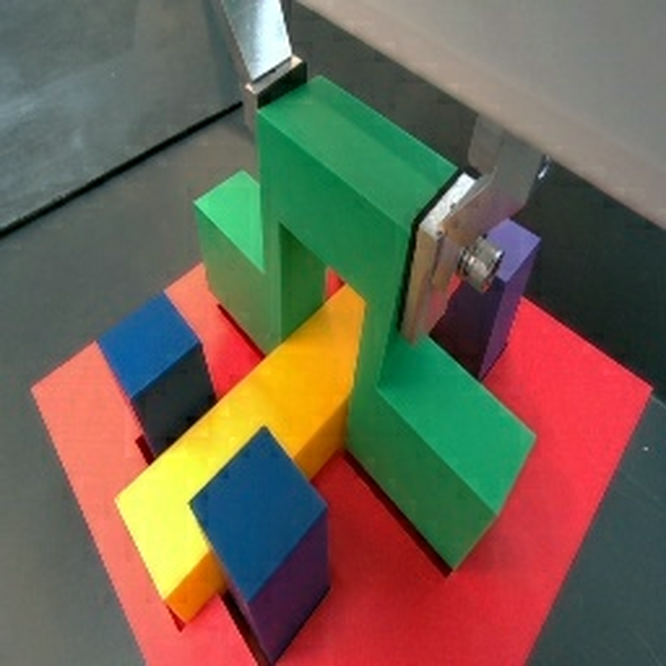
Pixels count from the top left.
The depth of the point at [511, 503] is 7 inches.
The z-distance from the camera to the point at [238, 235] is 7 inches.
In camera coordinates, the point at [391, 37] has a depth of 3 inches.
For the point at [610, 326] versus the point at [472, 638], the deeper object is the point at [610, 326].
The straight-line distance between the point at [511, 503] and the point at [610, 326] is 6 inches.
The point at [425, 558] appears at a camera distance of 7 inches.
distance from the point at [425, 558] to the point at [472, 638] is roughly 1 inch
